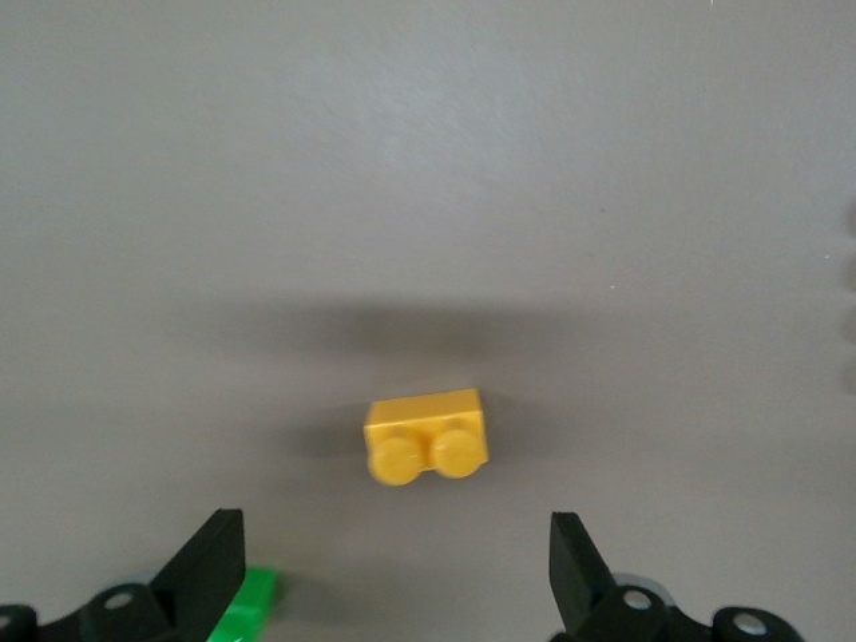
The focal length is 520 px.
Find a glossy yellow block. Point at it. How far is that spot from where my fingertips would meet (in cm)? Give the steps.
Where the fingertips would meet: at (399, 522), depth ≈ 16.4 cm
Glossy yellow block: at (420, 434), depth ≈ 27.2 cm
Ahead = object depth - fingertip depth = 27.2 - 16.4 = 10.8 cm
Right of the fingertips ≈ 0.4 cm
Down from the fingertips ≈ -0.6 cm
Distance = √(ahead² + right² + down²) = √(10.8² + 0.4² + (-0.6)²) = 10.8 cm
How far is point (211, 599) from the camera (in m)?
0.13
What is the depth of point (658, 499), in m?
0.33
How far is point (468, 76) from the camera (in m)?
0.27
